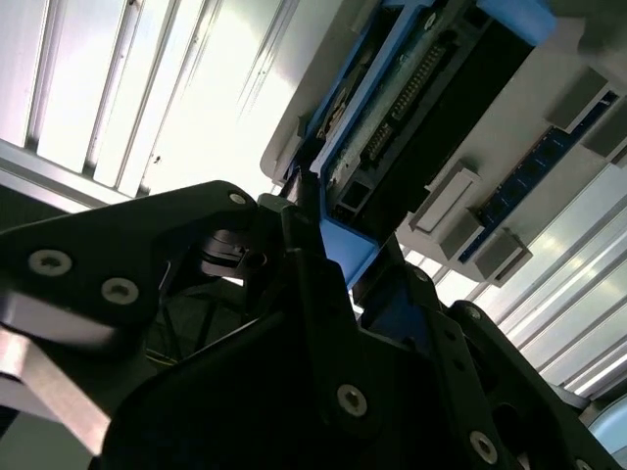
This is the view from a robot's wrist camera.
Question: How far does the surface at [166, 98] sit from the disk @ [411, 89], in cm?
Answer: Close to 20.1 cm.

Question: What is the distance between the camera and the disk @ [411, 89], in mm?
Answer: About 102 mm from the camera.

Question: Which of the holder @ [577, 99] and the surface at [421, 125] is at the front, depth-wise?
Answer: The surface at [421, 125].

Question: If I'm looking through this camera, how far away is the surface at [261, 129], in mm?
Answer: 264 mm, roughly.

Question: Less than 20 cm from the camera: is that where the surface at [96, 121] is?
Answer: No.

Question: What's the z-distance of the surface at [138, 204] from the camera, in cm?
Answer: The depth is 8.7 cm.

